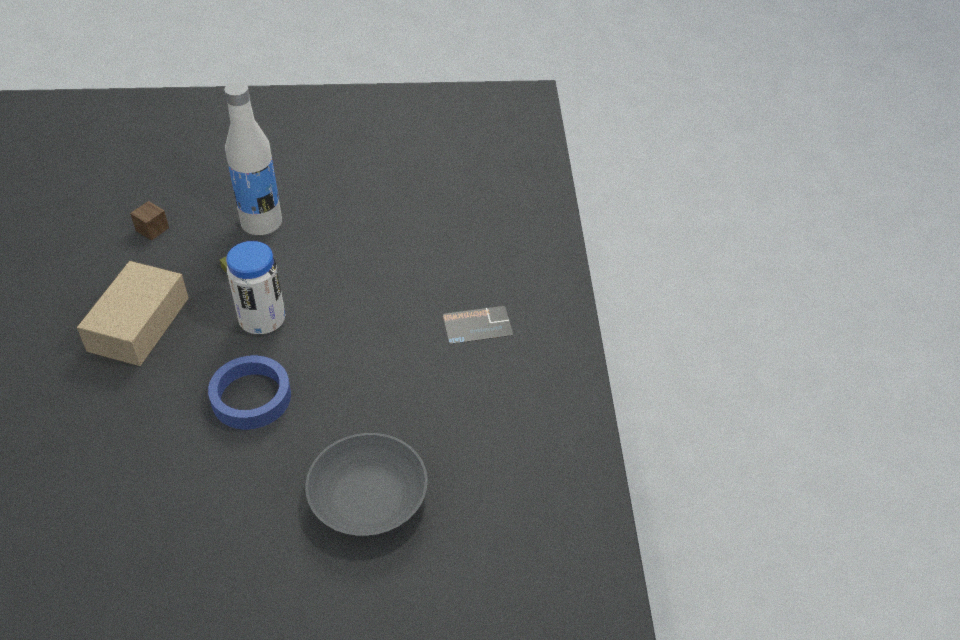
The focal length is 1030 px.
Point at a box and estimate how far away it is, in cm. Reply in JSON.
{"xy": [133, 313], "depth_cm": 131.3}
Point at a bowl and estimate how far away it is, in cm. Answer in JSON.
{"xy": [366, 484], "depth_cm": 119.6}
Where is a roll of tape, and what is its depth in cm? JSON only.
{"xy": [256, 414], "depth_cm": 123.7}
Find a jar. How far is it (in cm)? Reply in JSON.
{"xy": [255, 287], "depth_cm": 128.6}
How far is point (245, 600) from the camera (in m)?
1.100
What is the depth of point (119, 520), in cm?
116.3
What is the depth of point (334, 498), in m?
1.182
